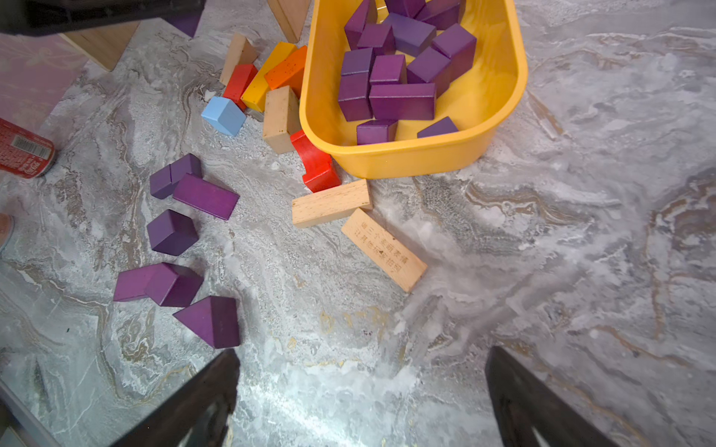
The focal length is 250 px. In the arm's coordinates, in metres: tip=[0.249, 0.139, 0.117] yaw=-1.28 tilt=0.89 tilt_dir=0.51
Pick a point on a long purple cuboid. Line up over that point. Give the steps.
Long purple cuboid: pixel (197, 193)
Where the gripper would land: (395, 348)
Gap right in the picture ≈ -0.205 m
Gap up in the picture ≈ 0.139 m
Picture right, in the arm's axes = (cos(yaw), sin(yaw)) = (cos(-1.28), sin(-1.28)) = (0.287, -0.958)
Picture up, in the arm's axes = (-sin(yaw), cos(yaw)) = (0.958, 0.287)
Move = gap right × picture right + gap up × picture up = -0.205 × (0.287, -0.958) + 0.139 × (0.958, 0.287) = (0.074, 0.236) m
Goal = tip + move = (0.249, 0.139) + (0.074, 0.236) = (0.323, 0.375) m
Distance to move = √(0.074² + 0.236²) = 0.247 m
Lined up already (within 0.02 m)? 0.247 ≥ 0.02, so no
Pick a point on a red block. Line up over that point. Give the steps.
Red block: pixel (322, 179)
Where the gripper would land: (395, 348)
Gap right in the picture ≈ -0.057 m
Gap up in the picture ≈ 0.130 m
Picture right, in the arm's axes = (cos(yaw), sin(yaw)) = (cos(-1.28), sin(-1.28)) = (0.287, -0.958)
Picture up, in the arm's axes = (-sin(yaw), cos(yaw)) = (0.958, 0.287)
Move = gap right × picture right + gap up × picture up = -0.057 × (0.287, -0.958) + 0.130 × (0.958, 0.287) = (0.108, 0.092) m
Goal = tip + move = (0.249, 0.139) + (0.108, 0.092) = (0.357, 0.231) m
Distance to move = √(0.108² + 0.092²) = 0.142 m
Lined up already (within 0.02 m)? 0.142 ≥ 0.02, so no
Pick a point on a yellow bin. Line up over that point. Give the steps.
Yellow bin: pixel (481, 100)
Where the gripper would land: (395, 348)
Gap right in the picture ≈ 0.090 m
Gap up in the picture ≈ 0.195 m
Picture right, in the arm's axes = (cos(yaw), sin(yaw)) = (cos(-1.28), sin(-1.28)) = (0.287, -0.958)
Picture up, in the arm's axes = (-sin(yaw), cos(yaw)) = (0.958, 0.287)
Move = gap right × picture right + gap up × picture up = 0.090 × (0.287, -0.958) + 0.195 × (0.958, 0.287) = (0.213, -0.030) m
Goal = tip + move = (0.249, 0.139) + (0.213, -0.030) = (0.462, 0.109) m
Distance to move = √(0.213² + (-0.030)²) = 0.215 m
Lined up already (within 0.02 m)? 0.215 ≥ 0.02, so no
